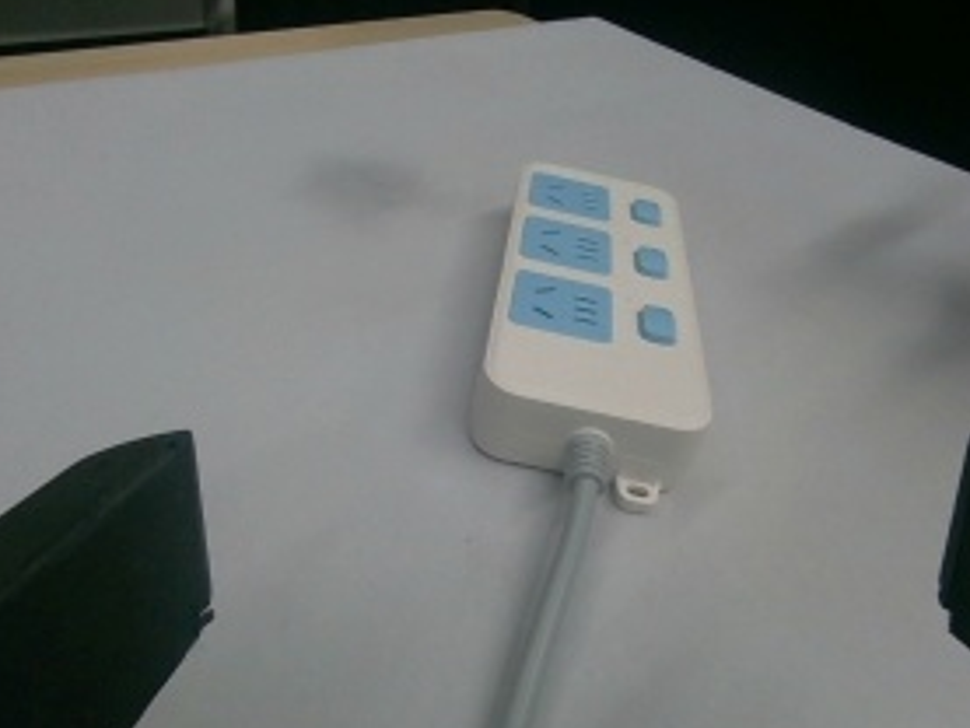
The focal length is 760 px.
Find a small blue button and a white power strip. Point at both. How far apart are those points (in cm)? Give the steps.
Small blue button: at (656, 320), depth ≈ 25.7 cm
White power strip: at (593, 362), depth ≈ 23.6 cm
Gap across the image ≈ 2.8 cm
Depth gap = 25.7 - 23.6 = 2.1 cm
Straight-line distance = √(gap across the image² + depth gap²) = √(2.8² + 2.1²) = 3.5 cm
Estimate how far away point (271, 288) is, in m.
0.284
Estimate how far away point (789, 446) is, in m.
0.270
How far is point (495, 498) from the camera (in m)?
0.225
